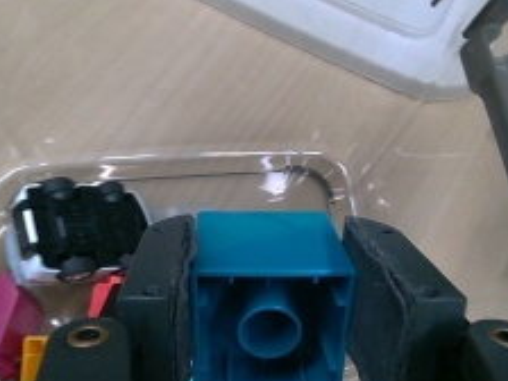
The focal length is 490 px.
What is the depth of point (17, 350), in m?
0.21
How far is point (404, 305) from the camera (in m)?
0.07
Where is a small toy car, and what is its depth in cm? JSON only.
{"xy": [78, 227], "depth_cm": 20.6}
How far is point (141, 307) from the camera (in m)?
0.07
